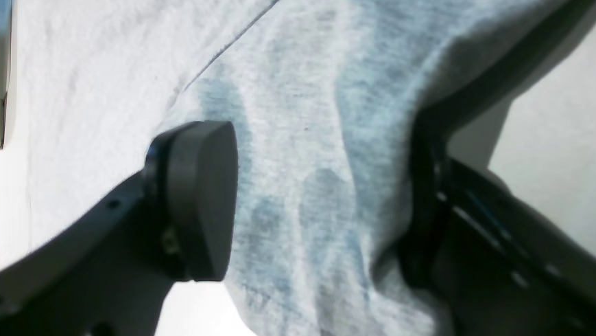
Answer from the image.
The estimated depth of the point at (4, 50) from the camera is 464mm.
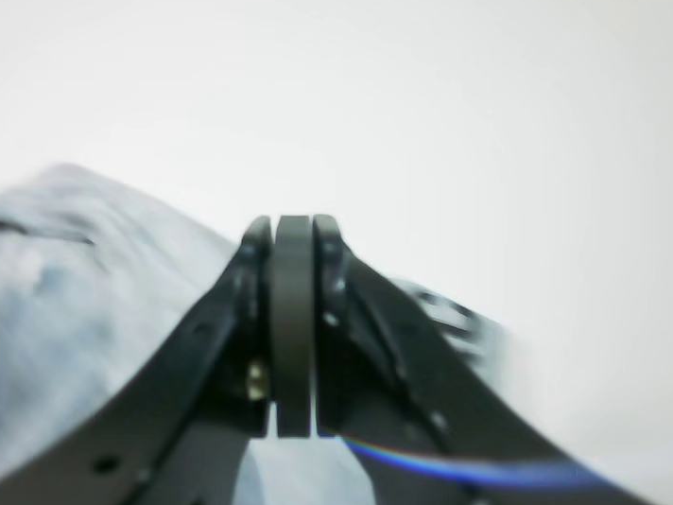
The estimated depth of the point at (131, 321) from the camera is 218mm.
